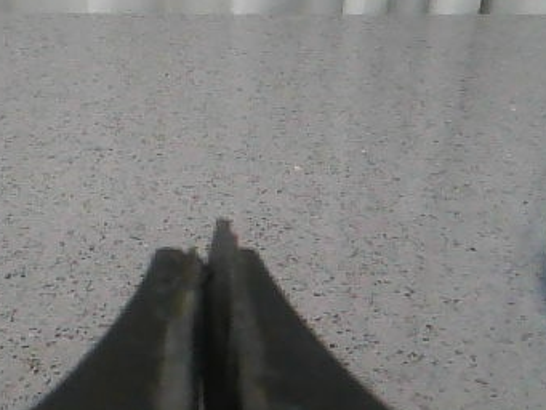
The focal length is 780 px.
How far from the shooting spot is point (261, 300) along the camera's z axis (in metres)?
0.10

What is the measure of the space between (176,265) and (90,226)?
316 mm

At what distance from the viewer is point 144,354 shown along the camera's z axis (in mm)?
87

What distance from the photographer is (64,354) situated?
34.0 cm

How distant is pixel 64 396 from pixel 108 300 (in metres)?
0.30

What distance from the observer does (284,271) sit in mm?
400

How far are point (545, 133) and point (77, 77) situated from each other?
33.3cm

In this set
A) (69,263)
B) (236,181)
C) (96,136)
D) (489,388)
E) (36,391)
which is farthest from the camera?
(96,136)

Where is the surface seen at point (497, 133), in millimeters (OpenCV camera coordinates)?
(151, -49, 544)

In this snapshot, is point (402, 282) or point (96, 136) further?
point (96, 136)

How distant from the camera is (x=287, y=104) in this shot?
1.830ft

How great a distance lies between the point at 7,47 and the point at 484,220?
38.8 centimetres

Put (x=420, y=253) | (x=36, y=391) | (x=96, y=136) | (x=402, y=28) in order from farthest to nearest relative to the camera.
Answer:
(x=402, y=28), (x=96, y=136), (x=420, y=253), (x=36, y=391)

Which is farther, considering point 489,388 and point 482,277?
point 482,277

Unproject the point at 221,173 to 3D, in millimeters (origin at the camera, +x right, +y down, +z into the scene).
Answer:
(-31, -19, 472)

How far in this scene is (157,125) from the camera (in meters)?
0.52

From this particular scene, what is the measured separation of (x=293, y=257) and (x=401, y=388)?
0.09 m

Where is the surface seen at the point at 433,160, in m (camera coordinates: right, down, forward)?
(0.101, -0.028, 0.505)

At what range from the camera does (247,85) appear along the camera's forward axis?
581 millimetres

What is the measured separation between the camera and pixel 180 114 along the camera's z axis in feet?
1.75

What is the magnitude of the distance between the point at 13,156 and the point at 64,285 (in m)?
0.13

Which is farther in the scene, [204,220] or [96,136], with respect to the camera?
[96,136]

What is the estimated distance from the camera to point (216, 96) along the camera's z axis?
0.56m
